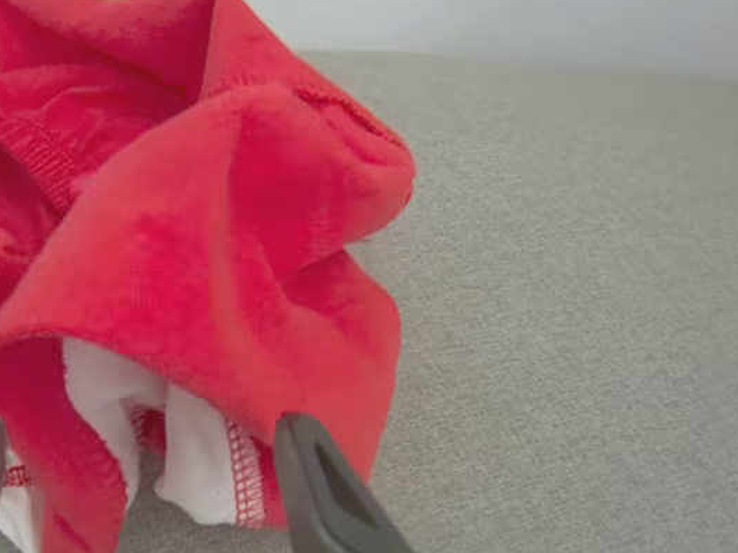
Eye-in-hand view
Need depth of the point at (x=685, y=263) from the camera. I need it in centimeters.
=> 28.6 cm
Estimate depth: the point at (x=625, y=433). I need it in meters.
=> 0.212 m
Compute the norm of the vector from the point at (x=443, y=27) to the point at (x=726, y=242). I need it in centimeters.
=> 31.6 cm
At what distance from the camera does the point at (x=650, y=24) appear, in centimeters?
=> 65.1 cm
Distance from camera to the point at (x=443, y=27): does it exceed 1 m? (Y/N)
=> N
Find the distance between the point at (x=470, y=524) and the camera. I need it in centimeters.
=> 17.2 cm
